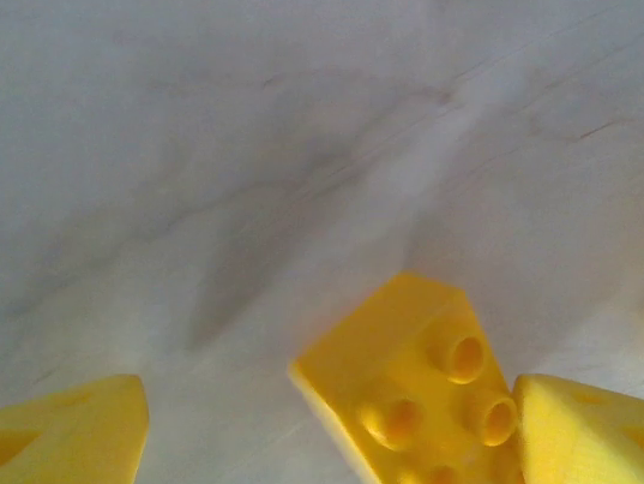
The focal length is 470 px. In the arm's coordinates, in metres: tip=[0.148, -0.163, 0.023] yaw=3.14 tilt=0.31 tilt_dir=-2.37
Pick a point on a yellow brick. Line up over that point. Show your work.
Yellow brick: pixel (409, 394)
Going straight down, the gripper lands at: (328, 399)
Offset right in the image ≈ 0.011 m
Offset up in the image ≈ 0.009 m
Image right, in the arm's axes = (cos(yaw), sin(yaw)) = (cos(3.14), sin(3.14)) = (-1.000, 0.002)
Image up, in the arm's axes = (-sin(yaw), cos(yaw)) = (-0.002, -1.000)
Move = offset right × image right + offset up × image up = 0.011 × (-1.000, 0.002) + 0.009 × (-0.002, -1.000) = (-0.011, -0.009) m
Target = tip + move = (0.148, -0.163) + (-0.011, -0.009) = (0.137, -0.172) m
Distance to move = √((-0.011)² + (-0.009)²) = 0.014 m
Already lined up (within 0.02 m)? 0.014 < 0.02, so yes
